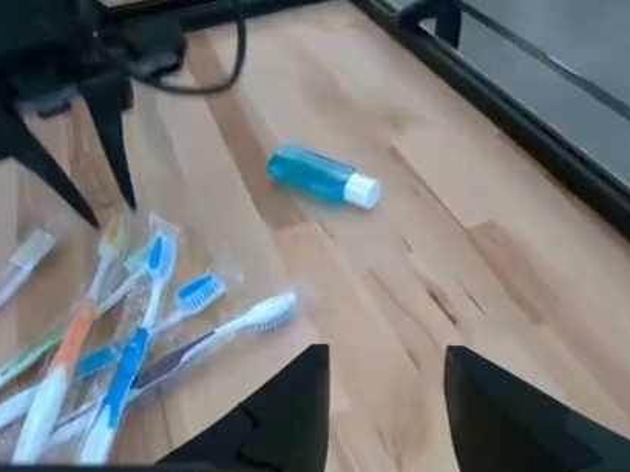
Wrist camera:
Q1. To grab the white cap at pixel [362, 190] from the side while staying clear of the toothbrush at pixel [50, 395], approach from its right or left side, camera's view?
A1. right

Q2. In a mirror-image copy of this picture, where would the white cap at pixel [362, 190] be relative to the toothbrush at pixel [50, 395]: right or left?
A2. left

